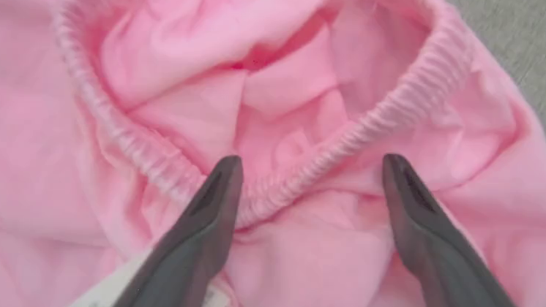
From this vantage point, how far off is the spot at column 233, row 53? Give it in cm. No need to be exact.
11
How far is the spot at column 23, row 18 from me, looking through this camera? Give it in cm. No need to be exact.
12
Please report the distance between the lens and the spot at column 454, row 150. Give it in cm. No need to be exact.
11
How far off is the spot at column 223, row 44 from whoever took this picture? Give it in cm. No need to be exact.
11
Estimate the distance from the camera to the spot at column 134, row 14. Give it in cm. No need to be exact.
12
Tell me the distance between the spot at column 223, row 44 and the spot at column 23, row 18. Give it in cm. No need to be exact.
7
